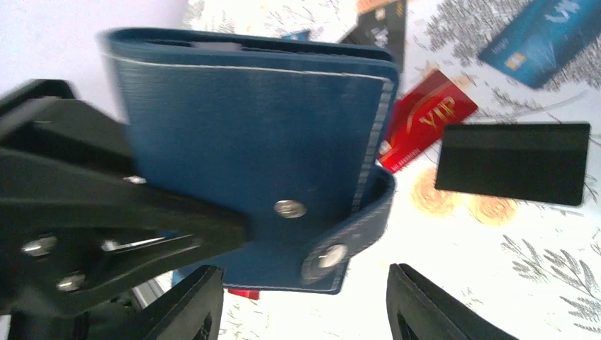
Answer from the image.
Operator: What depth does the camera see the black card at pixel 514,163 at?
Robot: 21 centimeters or so.
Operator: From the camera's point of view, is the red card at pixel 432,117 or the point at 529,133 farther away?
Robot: It's the red card at pixel 432,117.
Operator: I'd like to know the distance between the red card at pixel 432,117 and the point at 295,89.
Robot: 21 centimeters or so.
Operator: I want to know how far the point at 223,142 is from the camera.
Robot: Depth: 9 centimeters.
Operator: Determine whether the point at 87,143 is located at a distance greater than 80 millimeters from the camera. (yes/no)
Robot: yes
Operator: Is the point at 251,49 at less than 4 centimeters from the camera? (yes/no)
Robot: no
